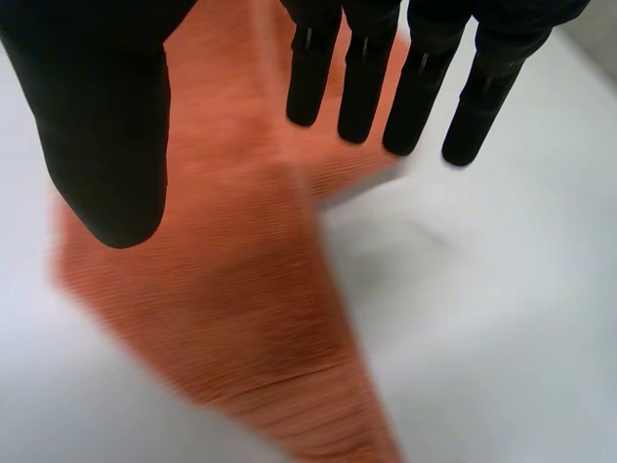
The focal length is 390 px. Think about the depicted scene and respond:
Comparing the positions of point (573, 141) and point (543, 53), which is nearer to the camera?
point (573, 141)

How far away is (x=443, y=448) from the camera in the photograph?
0.680 ft

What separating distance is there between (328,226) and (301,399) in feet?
0.35

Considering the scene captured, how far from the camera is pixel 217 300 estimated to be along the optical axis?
0.21 metres

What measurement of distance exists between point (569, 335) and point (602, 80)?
508 millimetres

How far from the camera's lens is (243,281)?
0.721 ft

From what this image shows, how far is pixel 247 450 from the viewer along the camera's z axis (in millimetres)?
180

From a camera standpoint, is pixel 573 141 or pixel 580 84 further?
pixel 580 84

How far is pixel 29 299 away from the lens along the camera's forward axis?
18.4 centimetres

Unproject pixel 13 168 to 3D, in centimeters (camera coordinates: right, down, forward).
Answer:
(-16.5, -3.5, 21.1)

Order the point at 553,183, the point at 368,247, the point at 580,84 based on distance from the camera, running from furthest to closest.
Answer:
the point at 580,84 → the point at 553,183 → the point at 368,247

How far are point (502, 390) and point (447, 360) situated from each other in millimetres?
40

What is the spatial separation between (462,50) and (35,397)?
0.51 meters

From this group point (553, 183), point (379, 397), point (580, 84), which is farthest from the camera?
point (580, 84)

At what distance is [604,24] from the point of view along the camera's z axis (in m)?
0.57

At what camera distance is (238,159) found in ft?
0.85

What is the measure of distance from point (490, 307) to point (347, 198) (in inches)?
4.92

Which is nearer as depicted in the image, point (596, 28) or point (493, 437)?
point (493, 437)

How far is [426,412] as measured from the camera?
0.21 m

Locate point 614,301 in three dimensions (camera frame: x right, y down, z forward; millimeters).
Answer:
(253, 58, 317)

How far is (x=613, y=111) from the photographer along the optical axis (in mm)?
540

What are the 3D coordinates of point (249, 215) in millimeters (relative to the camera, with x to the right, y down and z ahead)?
(-37, -10, 242)

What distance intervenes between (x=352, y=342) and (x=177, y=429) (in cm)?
10.1
